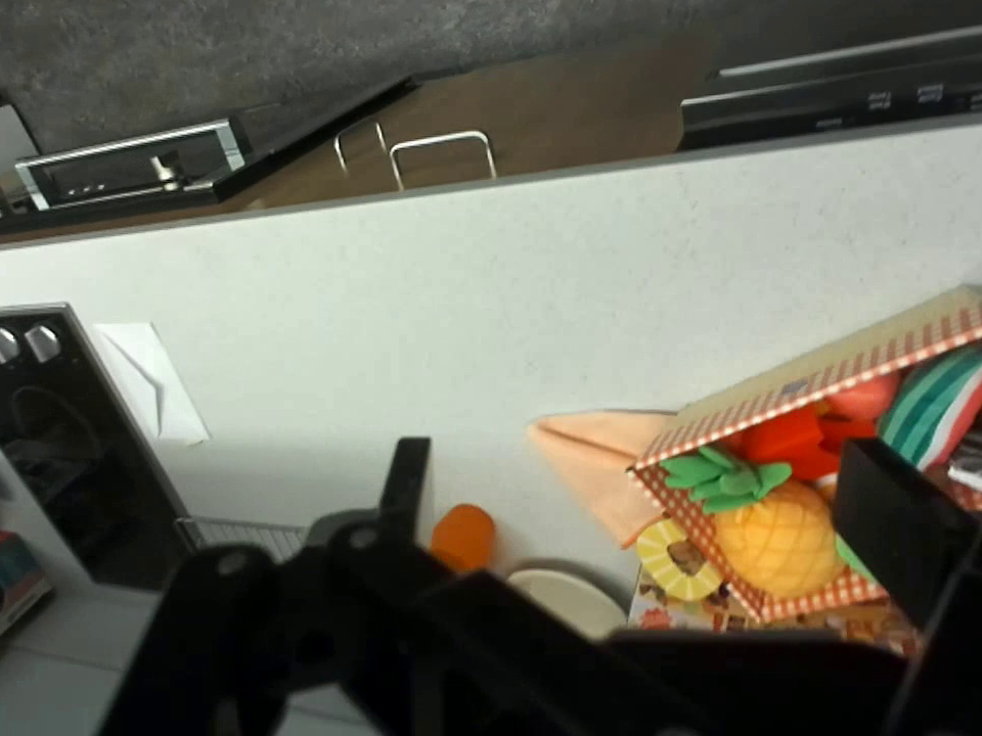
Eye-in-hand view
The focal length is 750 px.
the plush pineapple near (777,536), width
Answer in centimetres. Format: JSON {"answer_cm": 7.7}
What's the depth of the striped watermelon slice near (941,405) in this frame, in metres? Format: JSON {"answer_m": 0.490}
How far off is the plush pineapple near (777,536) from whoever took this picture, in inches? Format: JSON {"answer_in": 21.7}
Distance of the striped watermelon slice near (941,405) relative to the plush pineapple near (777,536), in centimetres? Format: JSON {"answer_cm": 14.3}
